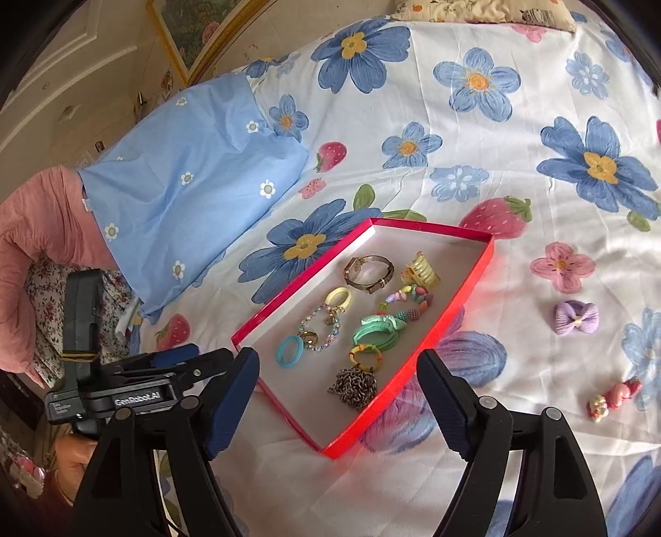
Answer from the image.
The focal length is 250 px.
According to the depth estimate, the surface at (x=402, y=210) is 42.7 cm from the camera.
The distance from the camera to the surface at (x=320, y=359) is 26.3 cm.
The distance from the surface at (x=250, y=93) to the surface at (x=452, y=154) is 72.2 cm.
